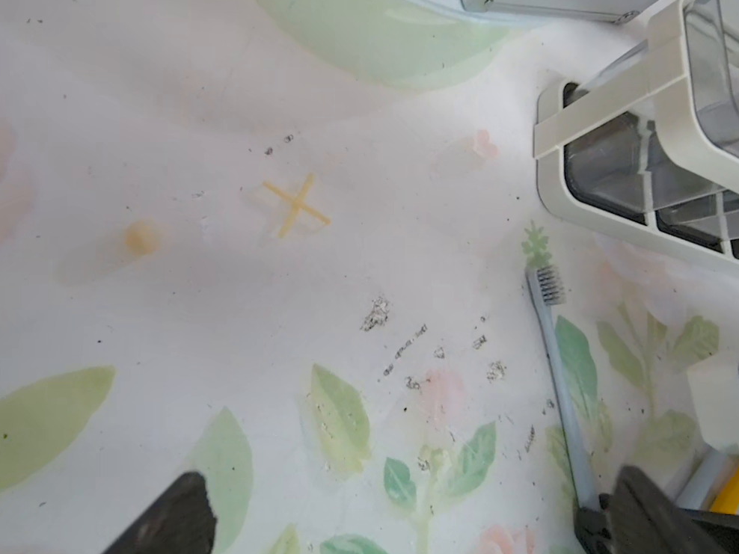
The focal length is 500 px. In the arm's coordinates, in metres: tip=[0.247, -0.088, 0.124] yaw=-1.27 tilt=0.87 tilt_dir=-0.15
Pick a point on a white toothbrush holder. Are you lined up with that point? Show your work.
White toothbrush holder: pixel (722, 157)
Where the gripper would land if lowered vertically: (274, 439)
Offset right in the picture ≈ 0.166 m
Offset up in the picture ≈ 0.108 m
Picture right, in the arm's axes = (cos(yaw), sin(yaw)) = (cos(-1.27), sin(-1.27)) = (0.296, -0.955)
Picture up, in the arm's axes = (-sin(yaw), cos(yaw)) = (0.955, 0.296)
Move = offset right × picture right + offset up × picture up = 0.166 × (0.296, -0.955) + 0.108 × (0.955, 0.296) = (0.152, -0.127) m
New position = tip + move = (0.247, -0.088) + (0.152, -0.127) = (0.399, -0.215) m
Length of the move = √(0.152² + (-0.127)²) = 0.198 m
Lined up (within 0.02 m)? 0.198 ≥ 0.02, so no
